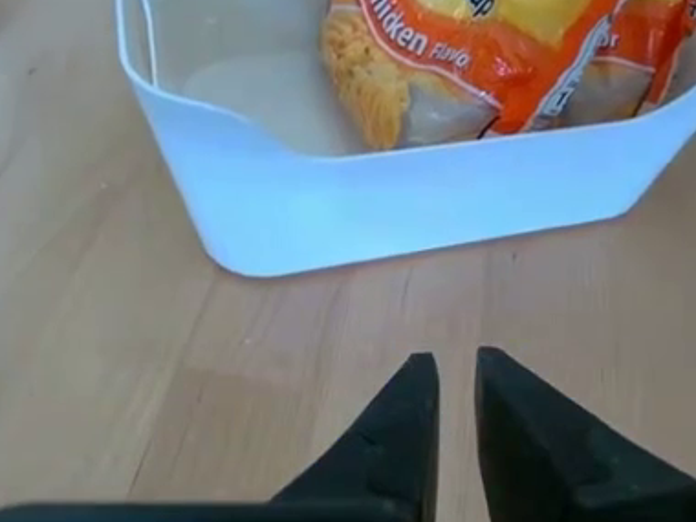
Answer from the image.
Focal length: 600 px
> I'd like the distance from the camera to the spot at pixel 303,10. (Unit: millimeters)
280
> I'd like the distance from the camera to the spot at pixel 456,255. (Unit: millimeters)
222
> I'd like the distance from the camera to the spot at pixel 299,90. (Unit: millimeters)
277
